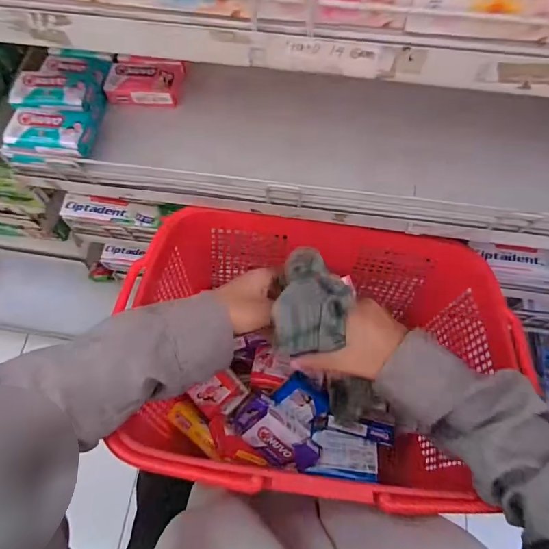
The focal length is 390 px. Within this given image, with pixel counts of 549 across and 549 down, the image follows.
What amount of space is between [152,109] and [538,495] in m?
0.527

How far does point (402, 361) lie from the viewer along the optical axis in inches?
13.92

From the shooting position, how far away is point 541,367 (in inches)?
34.94

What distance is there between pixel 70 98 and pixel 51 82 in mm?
34

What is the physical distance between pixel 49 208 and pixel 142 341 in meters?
0.427

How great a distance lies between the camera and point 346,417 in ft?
1.557

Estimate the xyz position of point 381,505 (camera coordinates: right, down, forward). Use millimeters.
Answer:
(86, 186, 312)

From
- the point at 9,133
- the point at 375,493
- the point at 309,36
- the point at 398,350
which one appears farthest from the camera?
the point at 9,133

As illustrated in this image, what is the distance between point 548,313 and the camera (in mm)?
645

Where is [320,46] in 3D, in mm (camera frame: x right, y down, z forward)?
(30, -145, 247)

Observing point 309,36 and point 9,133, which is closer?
point 309,36

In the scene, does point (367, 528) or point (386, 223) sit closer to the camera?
point (367, 528)

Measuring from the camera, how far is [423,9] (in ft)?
0.739

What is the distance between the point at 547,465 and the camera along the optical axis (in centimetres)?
29.1

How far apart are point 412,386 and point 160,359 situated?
0.715 feet

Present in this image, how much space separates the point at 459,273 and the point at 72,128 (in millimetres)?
466

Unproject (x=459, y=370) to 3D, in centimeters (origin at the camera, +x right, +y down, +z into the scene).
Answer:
(15.6, 8.1, 32.7)

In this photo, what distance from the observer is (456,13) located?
225 millimetres

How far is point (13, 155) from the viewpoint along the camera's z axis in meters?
0.422

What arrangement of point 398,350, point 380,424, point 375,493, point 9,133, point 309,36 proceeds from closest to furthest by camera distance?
point 309,36 < point 375,493 < point 398,350 < point 9,133 < point 380,424

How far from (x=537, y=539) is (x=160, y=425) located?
1.252ft

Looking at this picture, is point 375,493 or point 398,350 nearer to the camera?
point 375,493

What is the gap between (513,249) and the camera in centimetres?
51.0
